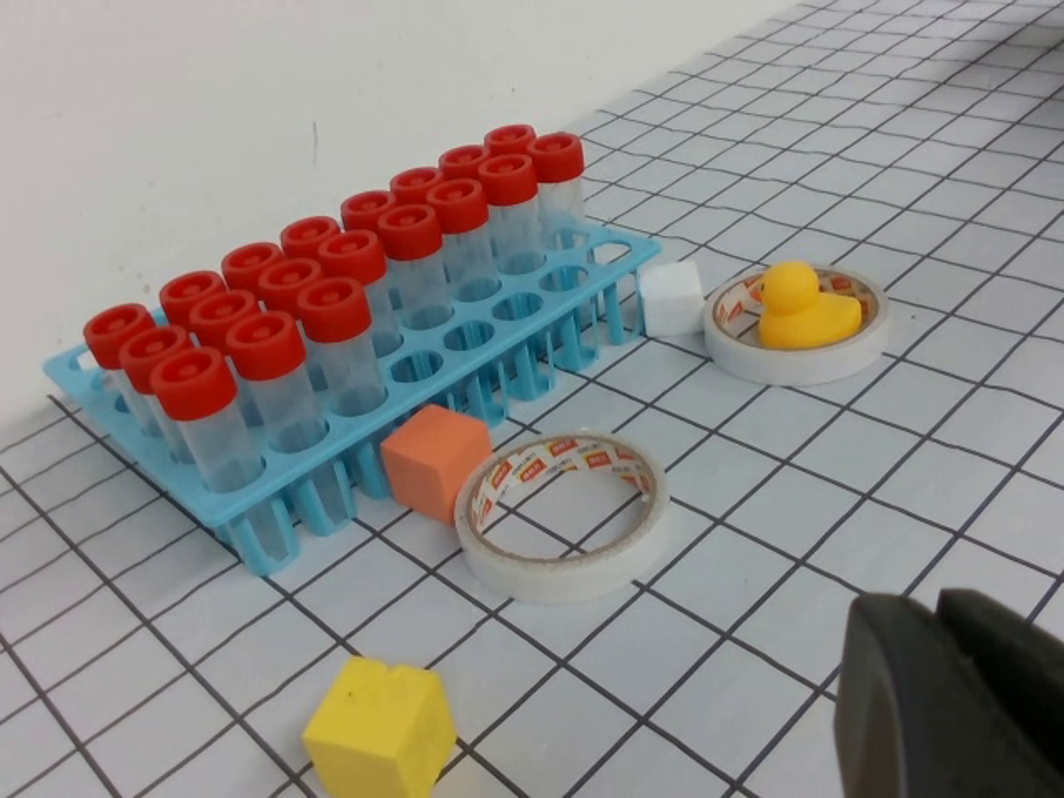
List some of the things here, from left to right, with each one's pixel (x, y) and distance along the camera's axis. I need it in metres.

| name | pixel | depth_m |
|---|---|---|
| red capped tube | [180, 295] | 0.446 |
| red capped tube | [241, 268] | 0.452 |
| red capped tube | [303, 238] | 0.473 |
| red capped tube | [334, 313] | 0.416 |
| red capped tube | [363, 210] | 0.494 |
| yellow cube | [379, 730] | 0.323 |
| red capped tube | [411, 236] | 0.466 |
| red capped tube | [411, 187] | 0.500 |
| orange cube | [428, 459] | 0.440 |
| red capped tube | [459, 205] | 0.480 |
| red capped tube | [461, 162] | 0.518 |
| blue test tube rack | [506, 344] | 0.481 |
| red capped tube | [509, 138] | 0.538 |
| red capped tube | [509, 182] | 0.497 |
| red capped tube | [559, 162] | 0.513 |
| white tape roll | [584, 577] | 0.397 |
| white cube | [672, 296] | 0.541 |
| white tape roll | [730, 316] | 0.547 |
| yellow rubber duck | [797, 315] | 0.505 |

